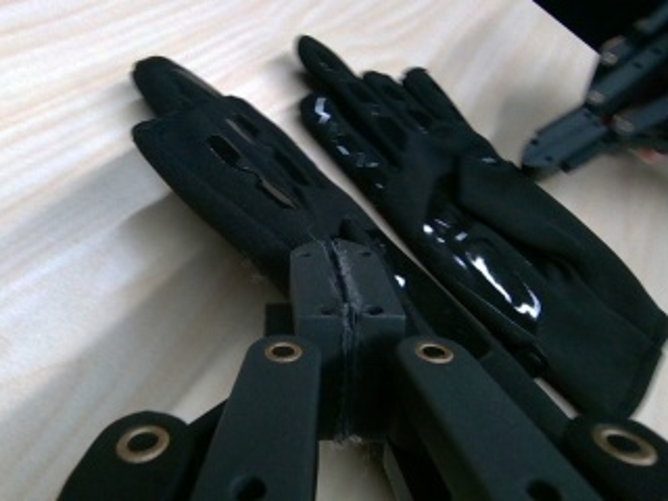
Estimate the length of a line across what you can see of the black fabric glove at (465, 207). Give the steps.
Actual size: about 22.7 cm
Edge pixels: (298, 44), (646, 384)
Size in the image = sqrt((646 - 298)^2 + (384 - 44)^2) = 487 px
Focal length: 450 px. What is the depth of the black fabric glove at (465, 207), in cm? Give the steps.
Depth = focal length * actual size / size in the image = 450 * 22.7 / 487 = 21.0 cm
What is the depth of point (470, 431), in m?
0.053
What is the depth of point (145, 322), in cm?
14.5
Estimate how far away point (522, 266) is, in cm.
20.4
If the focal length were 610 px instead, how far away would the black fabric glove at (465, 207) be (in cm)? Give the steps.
Depth = focal length * actual size / size in the image = 610 * 22.7 / 487 = 28.4 cm
